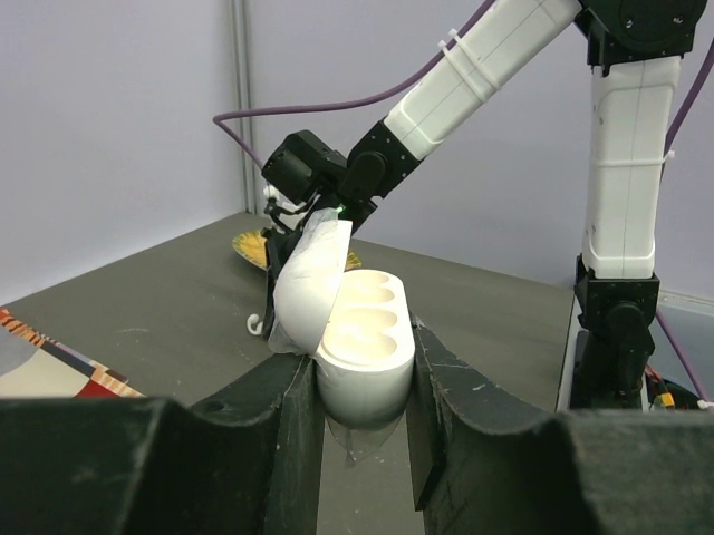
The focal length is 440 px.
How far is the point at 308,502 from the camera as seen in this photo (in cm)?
9.2

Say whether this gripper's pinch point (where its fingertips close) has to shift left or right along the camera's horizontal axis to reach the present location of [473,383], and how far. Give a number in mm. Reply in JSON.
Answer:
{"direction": "right", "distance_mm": 21}

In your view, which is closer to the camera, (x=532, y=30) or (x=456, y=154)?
(x=532, y=30)

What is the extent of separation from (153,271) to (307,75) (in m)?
0.48

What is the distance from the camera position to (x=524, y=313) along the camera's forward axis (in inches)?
25.20

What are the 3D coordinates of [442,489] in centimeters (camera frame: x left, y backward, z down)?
(-1.2, -6.5, 3.3)

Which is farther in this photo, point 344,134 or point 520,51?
point 344,134

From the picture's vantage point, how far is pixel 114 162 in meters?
0.73

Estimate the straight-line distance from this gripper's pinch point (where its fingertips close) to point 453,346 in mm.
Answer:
434

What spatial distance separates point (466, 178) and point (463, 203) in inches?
1.82

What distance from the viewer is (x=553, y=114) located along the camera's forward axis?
0.69m

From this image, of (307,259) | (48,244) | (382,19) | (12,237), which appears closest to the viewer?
(307,259)

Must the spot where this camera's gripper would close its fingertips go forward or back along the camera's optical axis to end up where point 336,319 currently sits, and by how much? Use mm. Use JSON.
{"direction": "back", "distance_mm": 38}

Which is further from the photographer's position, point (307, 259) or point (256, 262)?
point (256, 262)

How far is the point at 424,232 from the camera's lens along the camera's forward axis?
0.87 metres

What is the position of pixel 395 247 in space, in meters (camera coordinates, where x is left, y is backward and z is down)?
(-0.068, -0.911, -0.042)

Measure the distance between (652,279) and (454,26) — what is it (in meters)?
0.53

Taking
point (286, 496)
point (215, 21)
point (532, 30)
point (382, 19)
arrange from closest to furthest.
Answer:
1. point (286, 496)
2. point (532, 30)
3. point (382, 19)
4. point (215, 21)

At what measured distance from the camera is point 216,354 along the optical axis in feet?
1.71

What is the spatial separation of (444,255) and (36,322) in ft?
2.20

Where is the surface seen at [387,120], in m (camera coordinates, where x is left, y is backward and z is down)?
(-0.023, -0.408, -0.138)

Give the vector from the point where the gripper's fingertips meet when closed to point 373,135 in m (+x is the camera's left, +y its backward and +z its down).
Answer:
(-0.009, -0.266, -0.146)

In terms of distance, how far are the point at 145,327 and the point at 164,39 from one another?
0.52 meters

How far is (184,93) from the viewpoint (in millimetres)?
823

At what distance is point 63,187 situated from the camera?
0.67 metres

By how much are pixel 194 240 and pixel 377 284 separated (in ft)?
2.57

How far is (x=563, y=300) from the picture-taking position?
68.1cm
